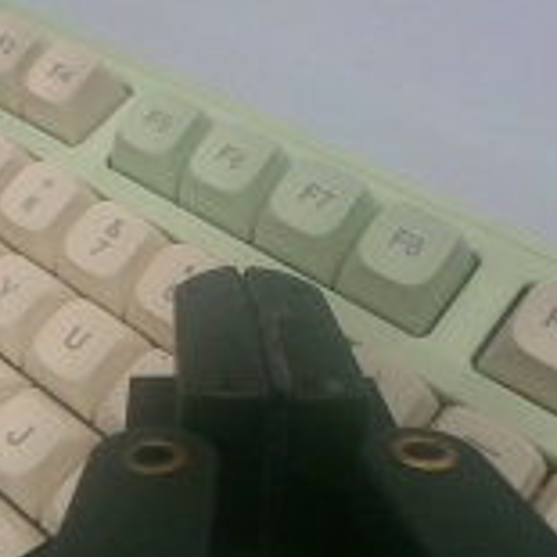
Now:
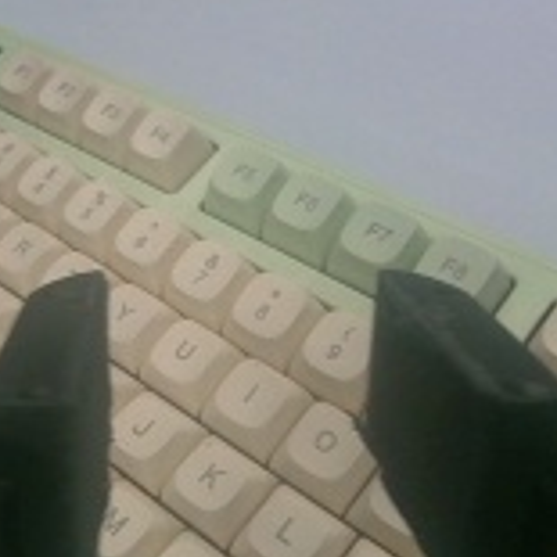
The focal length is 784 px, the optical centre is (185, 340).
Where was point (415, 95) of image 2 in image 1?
[367, 40]
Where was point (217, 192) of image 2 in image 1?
[126, 144]
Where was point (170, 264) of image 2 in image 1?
[64, 230]
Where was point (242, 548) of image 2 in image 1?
out of view
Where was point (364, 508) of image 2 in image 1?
hidden
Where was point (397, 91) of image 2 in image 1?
[347, 36]
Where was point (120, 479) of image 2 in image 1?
out of view
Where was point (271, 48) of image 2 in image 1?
out of view
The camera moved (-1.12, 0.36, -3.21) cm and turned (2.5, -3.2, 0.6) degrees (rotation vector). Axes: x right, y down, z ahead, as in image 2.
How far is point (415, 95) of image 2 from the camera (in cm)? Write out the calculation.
In image 1: (367, 40)
Lens distortion: small
Corrected for the turn = (367, 40) rotated by (-2.5, 3.2, -0.6) degrees = (408, 72)
Parallax in y = 72 − 95 = -23 px
Pixels from centre = 72 − 340 = -268 px
Depth = (focal length × move down − pixels from centre × move ahead) / parallax = (784 × 0.36 − (-268) × (-3.21)) / (-23) = (282.24 − 860.28) / (-23) = -578.04 / (-23) = 25.1 cm
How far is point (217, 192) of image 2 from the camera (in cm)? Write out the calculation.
In image 1: (126, 144)
Lens distortion: small
Corrected for the turn = (126, 144) rotated by (-2.5, 3.2, -0.6) degrees = (168, 181)
Parallax in x = 168 − 217 = -49 px
Pixels from centre = 168 − 185 = -17 px
Depth = (focal length × move right − pixels from centre × move ahead) / parallax = (784 × (-1.12) − (-17) × (-3.21)) / (-49) = (-878.08 − 54.57) / (-49) = -932.65 / (-49) = 19.0 cm
